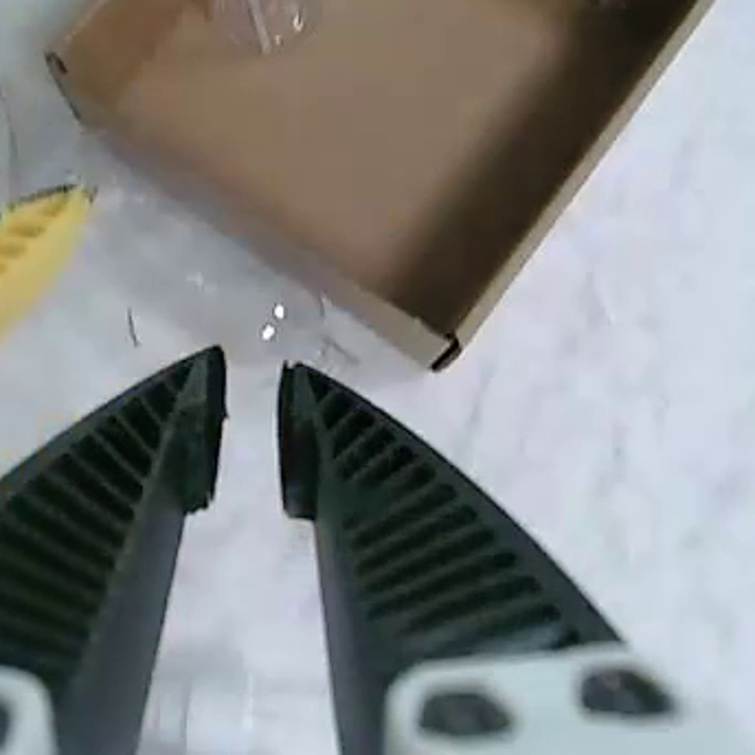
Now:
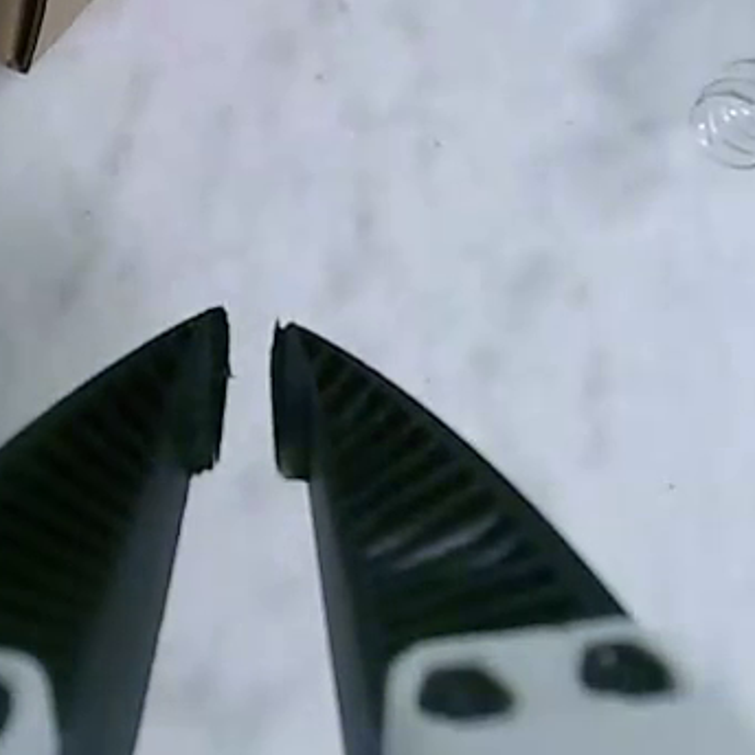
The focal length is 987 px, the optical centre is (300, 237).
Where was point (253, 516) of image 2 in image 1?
hidden
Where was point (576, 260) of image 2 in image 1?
out of view
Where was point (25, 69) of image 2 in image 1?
[436, 370]
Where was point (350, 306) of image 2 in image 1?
[606, 504]
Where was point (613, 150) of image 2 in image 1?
out of view
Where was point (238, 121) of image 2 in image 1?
[543, 393]
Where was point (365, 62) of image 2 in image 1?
[623, 351]
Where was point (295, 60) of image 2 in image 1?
[579, 353]
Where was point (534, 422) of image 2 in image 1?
[722, 581]
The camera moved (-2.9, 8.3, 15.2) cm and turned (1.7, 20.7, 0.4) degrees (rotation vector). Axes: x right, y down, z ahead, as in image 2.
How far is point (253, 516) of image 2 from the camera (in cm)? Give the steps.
Match in image 1: hidden, so can't triangulate
Depth by eye: about 16.2 cm
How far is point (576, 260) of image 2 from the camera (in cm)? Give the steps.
Match in image 1: out of view, so can't triangulate
Depth by eye: about 19.9 cm
